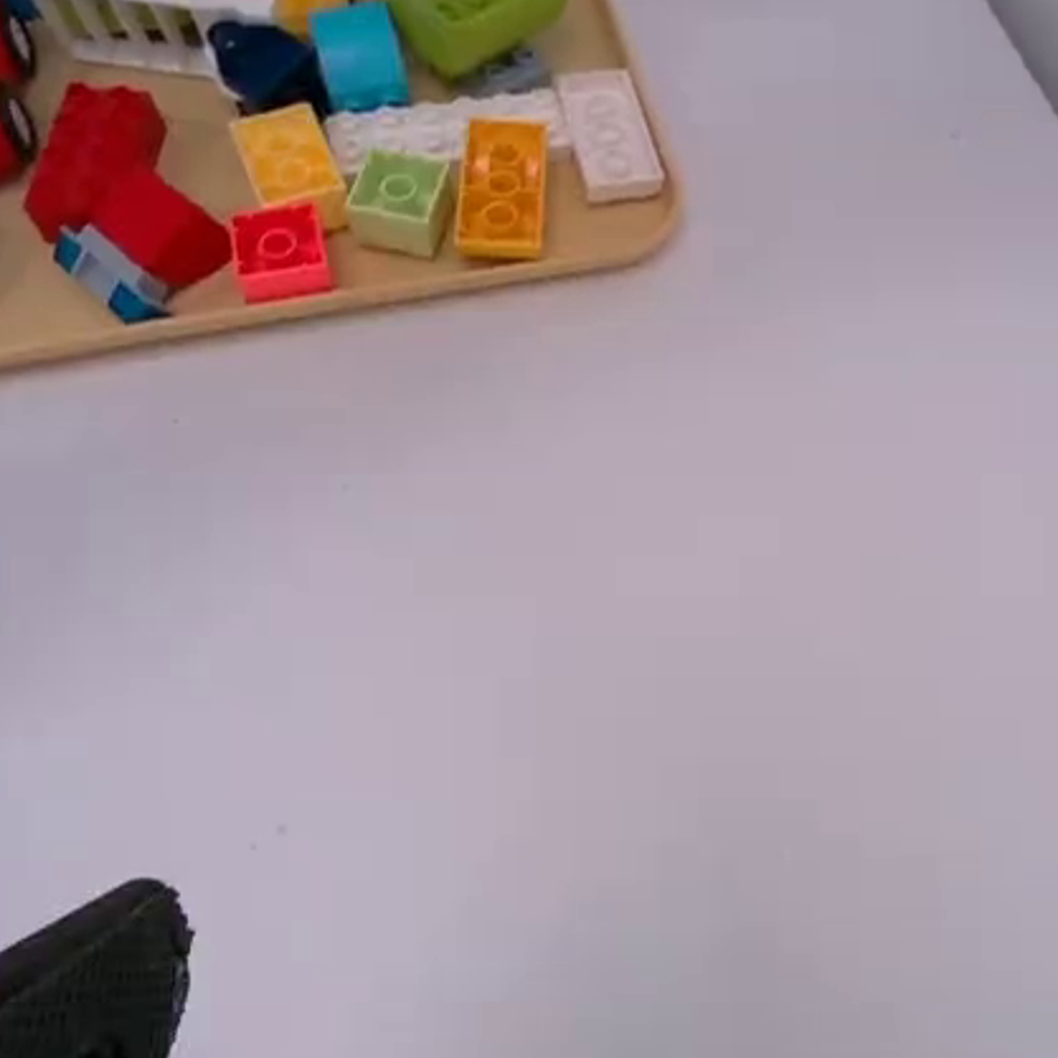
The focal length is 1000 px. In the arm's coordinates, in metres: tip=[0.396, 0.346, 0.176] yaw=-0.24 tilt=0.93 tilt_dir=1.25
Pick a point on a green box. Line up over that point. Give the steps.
Green box: at (468, 3)
Where the gripper would land: (603, 1026)
Offset right in the image ~ -0.066 m
Offset up in the image ~ 0.396 m
Image right, in the arm's axes = (cos(yaw), sin(yaw)) = (cos(-0.24), sin(-0.24)) = (0.971, -0.238)
Image up, in the arm's axes = (-sin(yaw), cos(yaw)) = (0.238, 0.971)
Move = offset right * image right + offset up * image up = -0.066 * (0.971, -0.238) + 0.396 * (0.238, 0.971) = (0.030, 0.400) m
Goal = tip + move = (0.396, 0.346) + (0.030, 0.400) = (0.426, 0.746) m
Length of the move = sqrt(0.030**2 + 0.400**2) = 0.401 m
Lined up before moving (within 0.02 m)? 0.401 >= 0.02, so no
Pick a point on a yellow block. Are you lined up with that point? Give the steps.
Yellow block: at (282, 143)
Where the gripper would land: (603, 1026)
Offset right in the image ~ -0.130 m
Offset up in the image ~ 0.308 m
Image right, in the arm's axes = (cos(yaw), sin(yaw)) = (cos(-0.24), sin(-0.24)) = (0.971, -0.238)
Image up, in the arm's axes = (-sin(yaw), cos(yaw)) = (0.238, 0.971)
Move = offset right * image right + offset up * image up = -0.130 * (0.971, -0.238) + 0.308 * (0.238, 0.971) = (-0.053, 0.330) m
Goal = tip + move = (0.396, 0.346) + (-0.053, 0.330) = (0.343, 0.676) m
Length of the move = sqrt((-0.053)**2 + 0.330**2) = 0.334 m
Lined up (within 0.02 m)? 0.334 >= 0.02, so no
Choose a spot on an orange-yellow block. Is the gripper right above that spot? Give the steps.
Orange-yellow block: at (508, 150)
Where the gripper would land: (603, 1026)
Offset right in the image ~ -0.044 m
Offset up in the image ~ 0.315 m
Image right, in the arm's axes = (cos(yaw), sin(yaw)) = (cos(-0.24), sin(-0.24)) = (0.971, -0.238)
Image up, in the arm's axes = (-sin(yaw), cos(yaw)) = (0.238, 0.971)
Move = offset right * image right + offset up * image up = -0.044 * (0.971, -0.238) + 0.315 * (0.238, 0.971) = (0.032, 0.316) m
Goal = tip + move = (0.396, 0.346) + (0.032, 0.316) = (0.428, 0.662) m
Length of the move = sqrt(0.032**2 + 0.316**2) = 0.318 m
Lined up (within 0.02 m)? 0.318 >= 0.02, so no
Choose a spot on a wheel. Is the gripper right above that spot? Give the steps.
Wheel: at (16, 123)
Where the gripper would land: (603, 1026)
Offset right in the image ~ -0.235 m
Offset up in the image ~ 0.319 m
Image right, in the arm's axes = (cos(yaw), sin(yaw)) = (cos(-0.24), sin(-0.24)) = (0.971, -0.238)
Image up, in the arm's axes = (-sin(yaw), cos(yaw)) = (0.238, 0.971)
Move = offset right * image right + offset up * image up = -0.235 * (0.971, -0.238) + 0.319 * (0.238, 0.971) = (-0.152, 0.366) m
Goal = tip + move = (0.396, 0.346) + (-0.152, 0.366) = (0.244, 0.712) m
Length of the move = sqrt((-0.152)**2 + 0.366**2) = 0.396 m
Lined up (within 0.02 m)? 0.396 >= 0.02, so no
